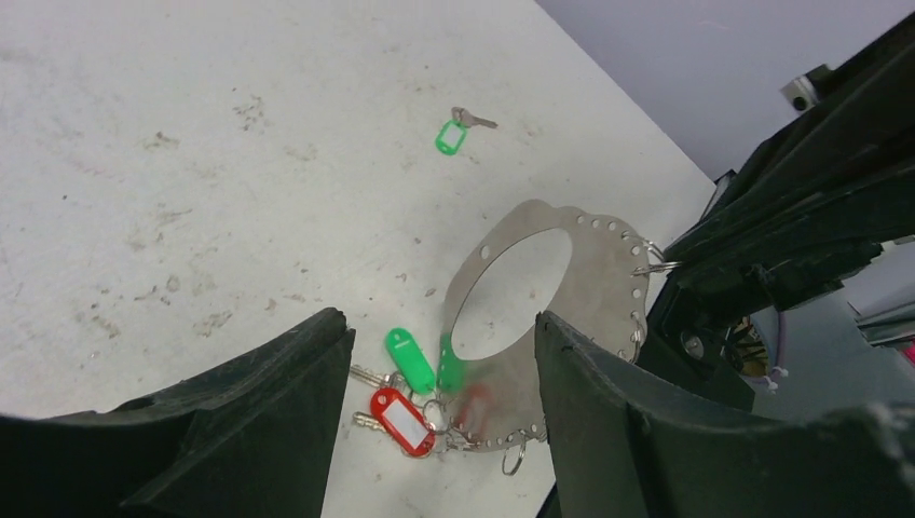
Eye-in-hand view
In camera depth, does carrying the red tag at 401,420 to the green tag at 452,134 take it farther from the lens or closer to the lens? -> Farther
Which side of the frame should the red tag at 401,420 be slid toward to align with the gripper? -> Right
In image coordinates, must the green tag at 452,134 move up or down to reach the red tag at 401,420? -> Down
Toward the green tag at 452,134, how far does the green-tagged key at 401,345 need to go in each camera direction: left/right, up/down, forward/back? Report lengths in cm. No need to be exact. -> Right by 3 centimetres, up by 18 centimetres and forward by 14 centimetres
